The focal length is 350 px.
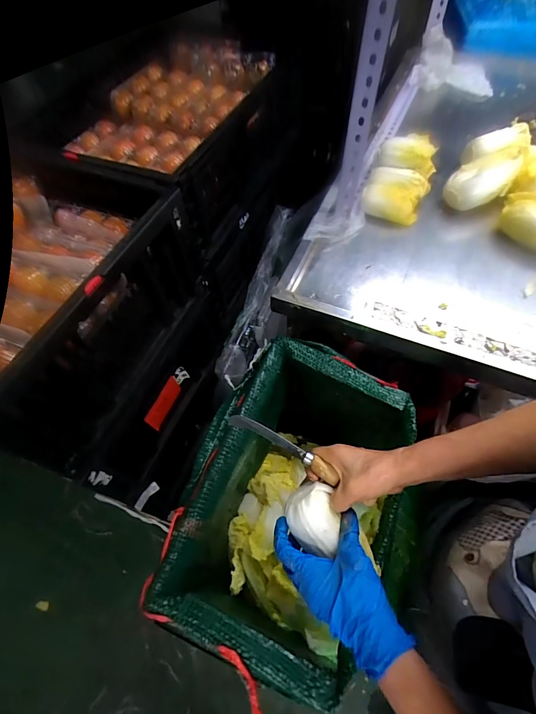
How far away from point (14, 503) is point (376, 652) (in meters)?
1.41

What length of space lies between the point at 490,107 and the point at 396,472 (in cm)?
99.6

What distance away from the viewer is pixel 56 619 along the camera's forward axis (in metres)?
1.06

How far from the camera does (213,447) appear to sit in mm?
510

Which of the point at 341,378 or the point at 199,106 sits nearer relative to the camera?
the point at 341,378

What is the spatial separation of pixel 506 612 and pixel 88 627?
1.21m

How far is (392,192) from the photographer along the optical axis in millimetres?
663

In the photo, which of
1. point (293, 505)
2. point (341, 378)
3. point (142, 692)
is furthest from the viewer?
point (142, 692)

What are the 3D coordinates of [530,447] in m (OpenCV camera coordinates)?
(0.253, 0.087, 0.338)

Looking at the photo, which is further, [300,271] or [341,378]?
[300,271]

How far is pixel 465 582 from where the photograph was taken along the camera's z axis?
1.055 ft

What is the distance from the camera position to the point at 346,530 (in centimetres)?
38.9

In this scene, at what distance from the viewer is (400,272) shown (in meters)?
0.63

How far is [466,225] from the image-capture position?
26.25 inches

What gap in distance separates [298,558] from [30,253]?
57.5 cm

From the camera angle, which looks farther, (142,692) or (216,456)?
(142,692)

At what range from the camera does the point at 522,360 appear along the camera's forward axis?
51.9 cm

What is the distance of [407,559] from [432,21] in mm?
1126

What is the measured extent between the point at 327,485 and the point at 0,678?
49.80 inches

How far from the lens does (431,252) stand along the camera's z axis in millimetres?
656

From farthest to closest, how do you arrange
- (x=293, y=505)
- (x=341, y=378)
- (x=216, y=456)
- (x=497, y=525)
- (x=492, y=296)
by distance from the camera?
1. (x=492, y=296)
2. (x=341, y=378)
3. (x=216, y=456)
4. (x=293, y=505)
5. (x=497, y=525)

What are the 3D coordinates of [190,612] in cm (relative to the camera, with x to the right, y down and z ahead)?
(-8.5, 28.1, 38.7)

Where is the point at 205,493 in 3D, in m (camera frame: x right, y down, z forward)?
(-0.081, 0.176, 0.453)
